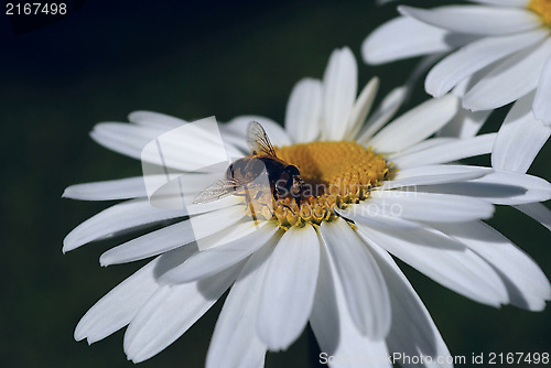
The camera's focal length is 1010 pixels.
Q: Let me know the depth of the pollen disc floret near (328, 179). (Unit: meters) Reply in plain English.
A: 0.148 m or so.
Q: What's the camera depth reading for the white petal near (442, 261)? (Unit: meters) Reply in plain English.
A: Roughly 0.127 m from the viewpoint.
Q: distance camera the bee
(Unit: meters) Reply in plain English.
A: The camera is 0.145 m from the bee.
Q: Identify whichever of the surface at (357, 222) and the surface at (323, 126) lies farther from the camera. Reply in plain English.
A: My answer is the surface at (323, 126).
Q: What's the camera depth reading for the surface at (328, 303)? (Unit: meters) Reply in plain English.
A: 0.126 m from the camera.
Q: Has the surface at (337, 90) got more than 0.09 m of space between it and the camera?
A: Yes.
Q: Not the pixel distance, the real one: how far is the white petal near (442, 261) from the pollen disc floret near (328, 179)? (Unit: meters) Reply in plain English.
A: Close to 0.027 m.
